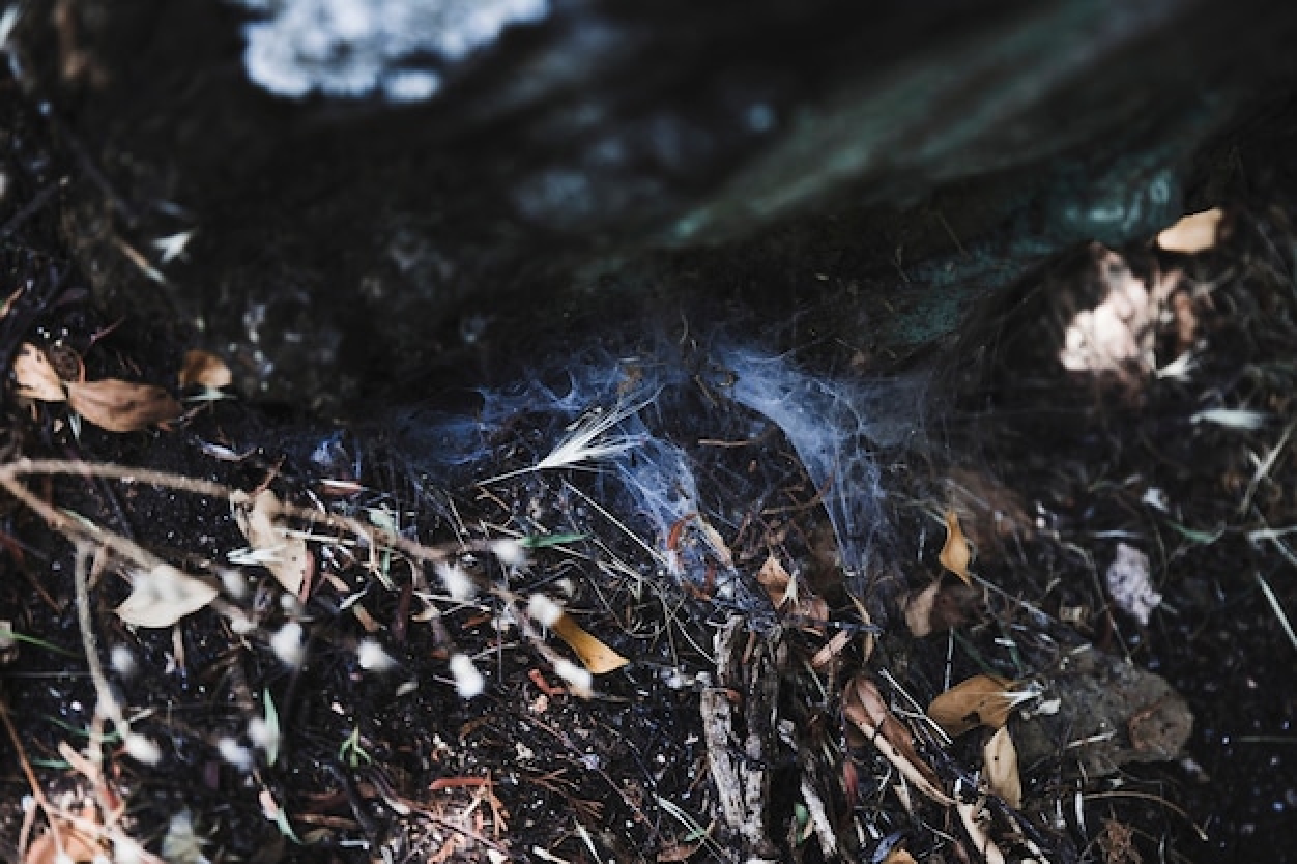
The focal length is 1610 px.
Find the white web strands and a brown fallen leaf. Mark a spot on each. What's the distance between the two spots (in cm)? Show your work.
White web strands: at (664, 444), depth ≈ 55.3 cm
Brown fallen leaf: at (889, 736), depth ≈ 55.4 cm
Offset across the image ≈ 12.7 cm
Depth offset = 55.4 − 55.3 = 0.1 cm
Total distance = √(offset across the image² + depth offset²) = √(12.7² + 0.1²) = 12.7 cm
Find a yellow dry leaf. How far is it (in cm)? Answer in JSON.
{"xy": [121, 405], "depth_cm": 49.4}
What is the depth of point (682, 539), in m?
0.546
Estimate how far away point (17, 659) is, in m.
0.487
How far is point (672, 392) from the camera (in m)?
0.555
